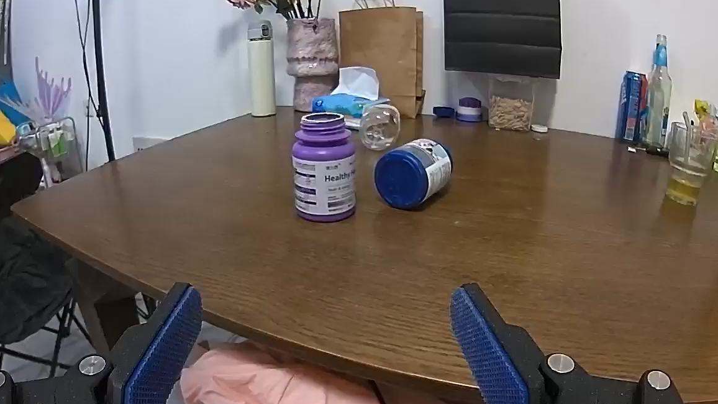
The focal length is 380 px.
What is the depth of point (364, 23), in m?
0.864
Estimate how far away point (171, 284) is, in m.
0.278
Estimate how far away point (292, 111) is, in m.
0.972
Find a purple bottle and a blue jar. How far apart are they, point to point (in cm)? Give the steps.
Purple bottle: at (323, 154), depth ≈ 35.2 cm
Blue jar: at (410, 173), depth ≈ 37.5 cm
Gap in the image plane ≈ 8.8 cm
Depth gap = 37.5 − 35.2 = 2.3 cm
Distance = √(gap in the image plane² + depth gap²) = √(8.8² + 2.3²) = 9.1 cm
